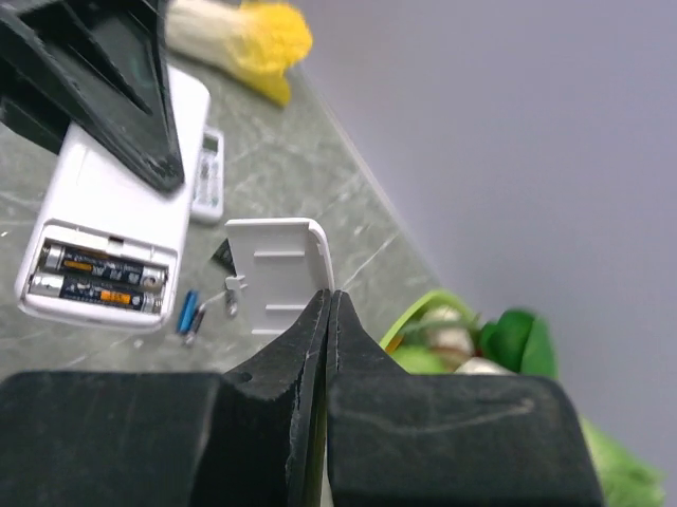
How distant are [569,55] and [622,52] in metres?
0.056

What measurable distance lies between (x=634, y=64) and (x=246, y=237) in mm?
540

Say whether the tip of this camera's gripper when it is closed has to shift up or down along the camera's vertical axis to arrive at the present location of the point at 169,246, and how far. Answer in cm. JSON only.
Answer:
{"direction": "up", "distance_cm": 2.0}

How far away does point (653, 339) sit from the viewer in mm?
544

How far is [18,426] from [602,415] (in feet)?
2.453

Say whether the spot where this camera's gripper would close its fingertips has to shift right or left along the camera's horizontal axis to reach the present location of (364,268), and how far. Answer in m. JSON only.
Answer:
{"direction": "right", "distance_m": 0.032}

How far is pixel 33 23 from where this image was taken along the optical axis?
0.150 m

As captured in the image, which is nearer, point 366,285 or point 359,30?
point 366,285

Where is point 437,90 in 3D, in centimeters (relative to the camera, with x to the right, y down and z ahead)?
(13.8, -24.4, 62.6)

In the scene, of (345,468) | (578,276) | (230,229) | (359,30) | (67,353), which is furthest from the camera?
(359,30)

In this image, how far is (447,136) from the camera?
0.638 meters

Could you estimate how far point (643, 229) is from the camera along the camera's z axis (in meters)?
0.516

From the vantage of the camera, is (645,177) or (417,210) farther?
(417,210)

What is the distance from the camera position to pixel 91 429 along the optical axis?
0.102 ft

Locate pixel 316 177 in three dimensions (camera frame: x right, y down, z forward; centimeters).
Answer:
(-4.5, -11.2, 63.8)

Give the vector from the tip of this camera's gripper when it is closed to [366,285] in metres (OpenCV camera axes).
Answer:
(0.034, 0.031, 0.449)

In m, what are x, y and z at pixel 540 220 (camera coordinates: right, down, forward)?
(0.276, -0.044, 0.590)

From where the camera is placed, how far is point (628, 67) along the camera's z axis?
479 mm

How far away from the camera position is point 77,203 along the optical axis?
6.20 inches

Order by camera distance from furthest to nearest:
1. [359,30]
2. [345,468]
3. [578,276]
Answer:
[359,30] → [578,276] → [345,468]

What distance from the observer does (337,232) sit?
611 mm

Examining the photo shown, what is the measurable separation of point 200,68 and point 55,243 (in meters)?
0.515

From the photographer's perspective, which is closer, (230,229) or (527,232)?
(230,229)

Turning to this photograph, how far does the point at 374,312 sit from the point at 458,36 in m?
0.408

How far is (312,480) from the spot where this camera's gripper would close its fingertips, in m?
0.075

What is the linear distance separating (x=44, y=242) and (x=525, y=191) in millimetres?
579

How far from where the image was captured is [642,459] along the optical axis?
59.4 cm
